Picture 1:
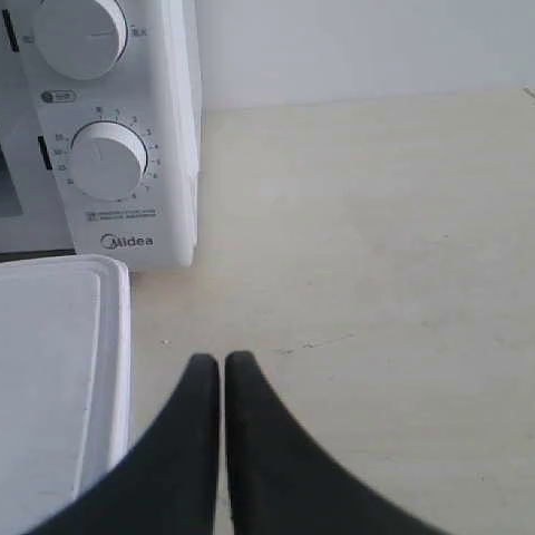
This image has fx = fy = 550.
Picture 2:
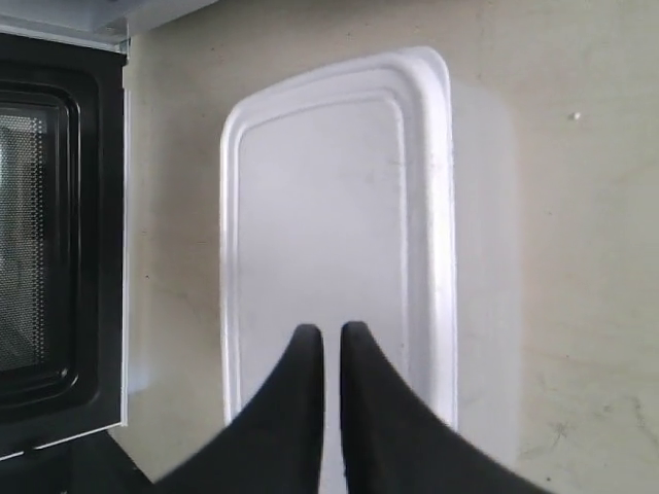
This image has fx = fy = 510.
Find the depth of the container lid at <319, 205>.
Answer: 20.8 centimeters
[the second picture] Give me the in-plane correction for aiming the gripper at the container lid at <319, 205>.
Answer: 0.2 centimeters left and 0.7 centimeters up
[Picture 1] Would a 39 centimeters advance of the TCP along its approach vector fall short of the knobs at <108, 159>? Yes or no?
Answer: No
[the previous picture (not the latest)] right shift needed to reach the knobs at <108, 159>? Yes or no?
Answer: No
